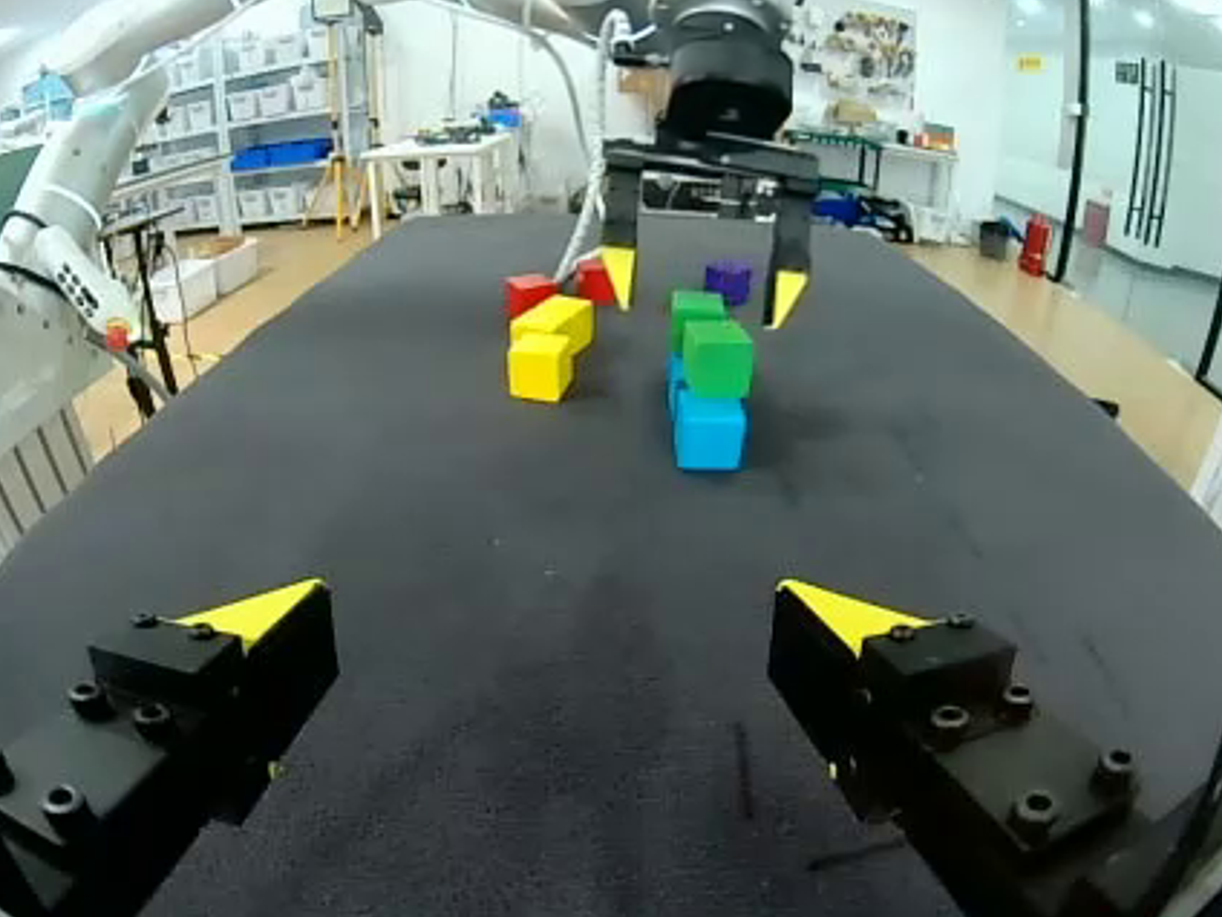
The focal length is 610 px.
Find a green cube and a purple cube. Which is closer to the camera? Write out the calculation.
Green cube: pixel (719, 353), depth ≈ 28.9 cm
Purple cube: pixel (724, 275), depth ≈ 50.5 cm
Comparison: 28.9 < 50.5
Closer to the camera: green cube
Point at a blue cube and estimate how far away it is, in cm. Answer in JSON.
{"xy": [707, 425], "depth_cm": 28.5}
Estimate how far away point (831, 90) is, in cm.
398.6
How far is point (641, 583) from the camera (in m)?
0.225
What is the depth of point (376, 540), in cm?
24.6
